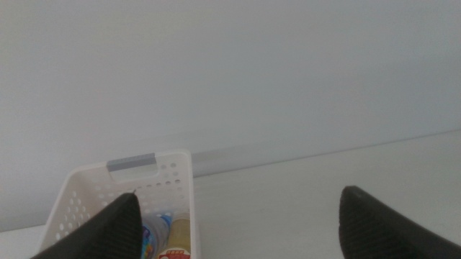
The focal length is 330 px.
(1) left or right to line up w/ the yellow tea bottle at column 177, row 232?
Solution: That's left.
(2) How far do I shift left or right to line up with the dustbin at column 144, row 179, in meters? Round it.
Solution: 0.14 m to the left to line up with the dustbin at column 144, row 179.
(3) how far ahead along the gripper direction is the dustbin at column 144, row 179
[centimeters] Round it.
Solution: Around 35 cm to go.
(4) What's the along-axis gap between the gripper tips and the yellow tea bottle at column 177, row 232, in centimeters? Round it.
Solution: About 32 cm.
